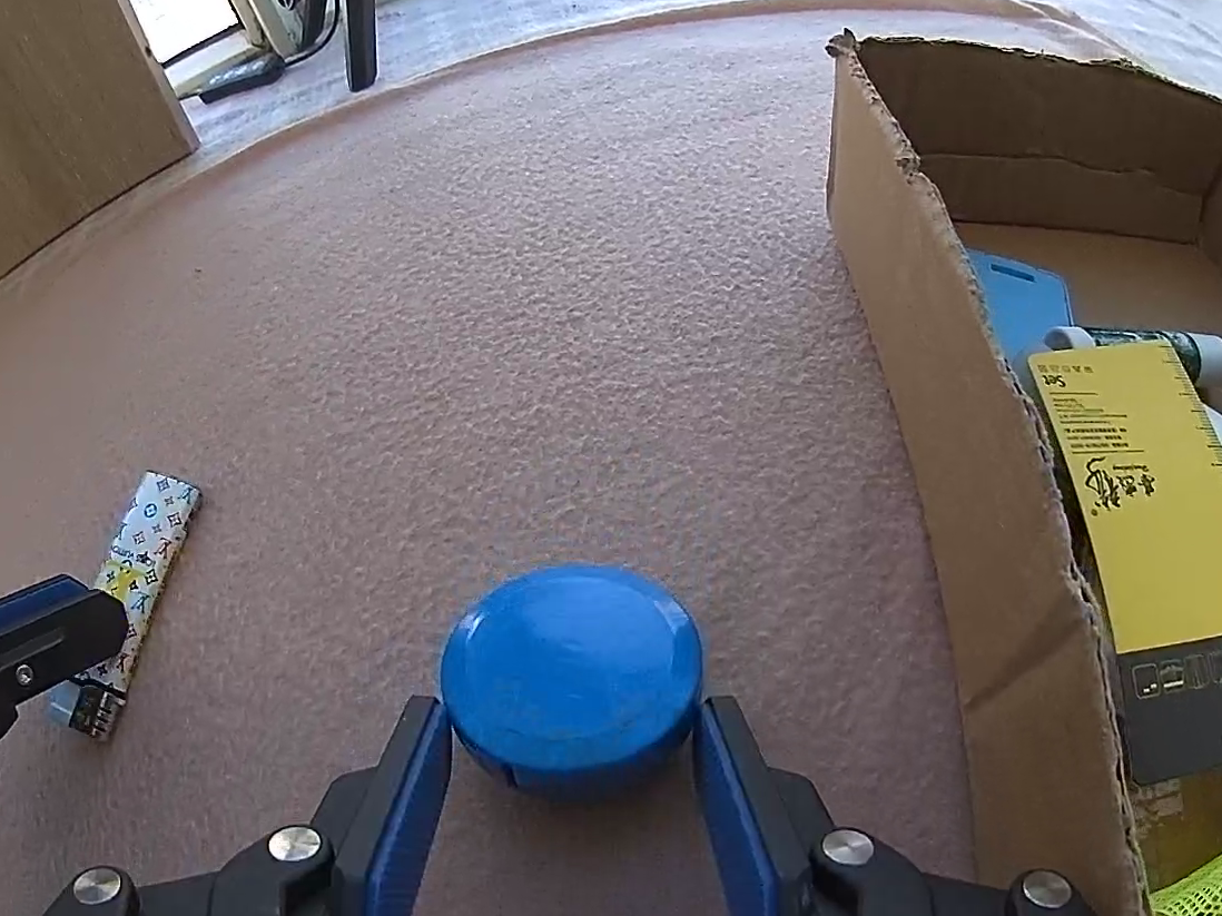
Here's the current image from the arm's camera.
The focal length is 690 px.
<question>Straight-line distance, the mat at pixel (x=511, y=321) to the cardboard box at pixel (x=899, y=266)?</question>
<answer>11 centimetres</answer>
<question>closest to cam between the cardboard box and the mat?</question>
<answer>the cardboard box</answer>
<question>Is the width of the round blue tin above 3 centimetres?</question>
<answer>yes</answer>
